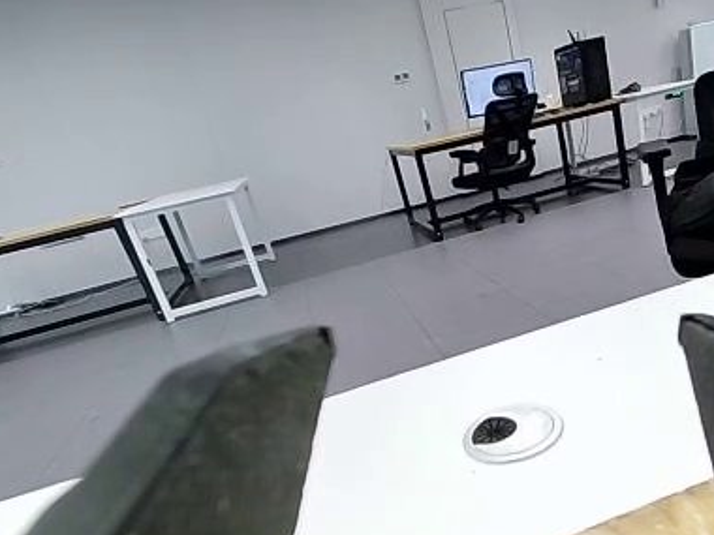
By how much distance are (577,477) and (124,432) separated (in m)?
0.285

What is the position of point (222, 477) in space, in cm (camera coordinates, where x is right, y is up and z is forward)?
(-1.5, -2.4, 6.8)

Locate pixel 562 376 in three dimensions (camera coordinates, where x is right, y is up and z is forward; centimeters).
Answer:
(15.1, -8.0, 39.5)

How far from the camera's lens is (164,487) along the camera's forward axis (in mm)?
59

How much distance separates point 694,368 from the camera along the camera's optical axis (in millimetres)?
83

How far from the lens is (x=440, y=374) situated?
445 mm

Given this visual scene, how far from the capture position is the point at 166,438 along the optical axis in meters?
0.063

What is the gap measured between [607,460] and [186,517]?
0.964ft

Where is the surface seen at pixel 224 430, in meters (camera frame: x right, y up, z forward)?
(-0.015, -0.019, 0.069)

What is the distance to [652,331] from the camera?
0.423 meters

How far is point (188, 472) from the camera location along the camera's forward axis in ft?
0.205

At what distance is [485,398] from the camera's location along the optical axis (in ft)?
1.285

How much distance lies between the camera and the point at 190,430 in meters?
0.064

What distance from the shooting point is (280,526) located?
0.080 meters

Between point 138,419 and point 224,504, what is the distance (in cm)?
1.3
